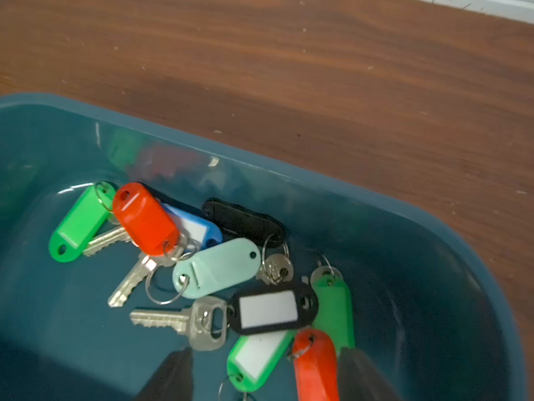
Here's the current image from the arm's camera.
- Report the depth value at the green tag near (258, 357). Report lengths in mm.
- about 161 millimetres
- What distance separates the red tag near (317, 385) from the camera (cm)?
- about 15 centimetres
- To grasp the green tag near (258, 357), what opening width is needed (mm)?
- about 23 millimetres
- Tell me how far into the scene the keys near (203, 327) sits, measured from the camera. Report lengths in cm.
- about 17 centimetres
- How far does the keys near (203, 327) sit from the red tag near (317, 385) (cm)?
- about 7 centimetres
